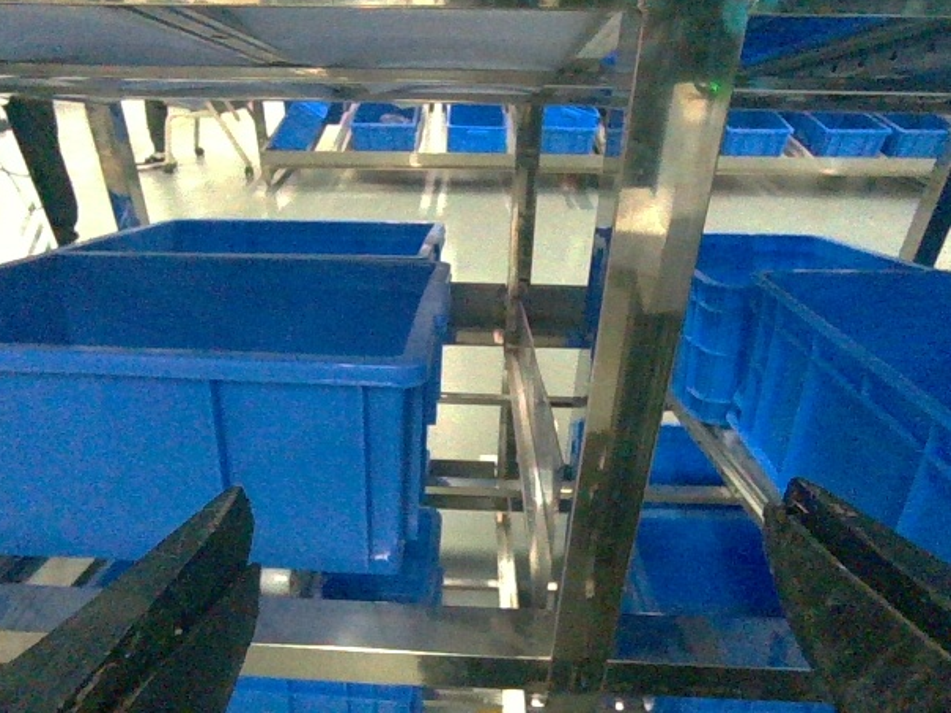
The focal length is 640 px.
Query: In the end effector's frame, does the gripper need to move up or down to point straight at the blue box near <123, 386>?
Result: down
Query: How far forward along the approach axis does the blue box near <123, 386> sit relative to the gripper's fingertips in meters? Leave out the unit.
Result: 0.274
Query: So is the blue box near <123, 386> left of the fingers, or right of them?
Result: left
